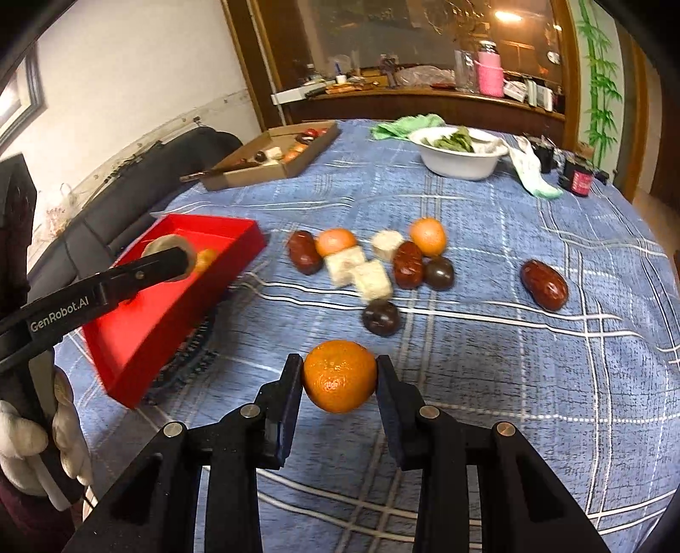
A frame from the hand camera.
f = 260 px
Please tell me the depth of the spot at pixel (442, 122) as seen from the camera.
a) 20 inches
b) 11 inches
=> a)
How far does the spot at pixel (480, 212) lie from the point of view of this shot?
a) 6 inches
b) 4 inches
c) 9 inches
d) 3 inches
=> c)
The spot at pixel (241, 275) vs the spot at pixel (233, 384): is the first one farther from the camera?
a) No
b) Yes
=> b)
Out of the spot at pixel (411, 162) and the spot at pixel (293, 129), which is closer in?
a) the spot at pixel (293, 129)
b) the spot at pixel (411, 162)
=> b)
